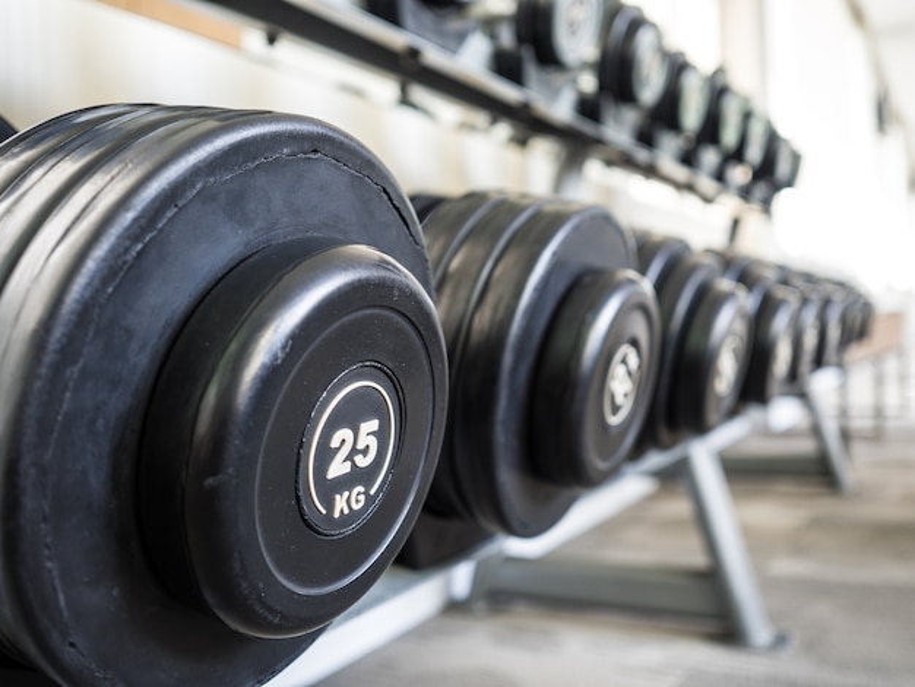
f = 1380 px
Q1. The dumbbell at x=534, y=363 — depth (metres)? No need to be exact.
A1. About 0.81 metres.

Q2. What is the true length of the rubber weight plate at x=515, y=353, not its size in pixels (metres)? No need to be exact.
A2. About 0.19 metres.

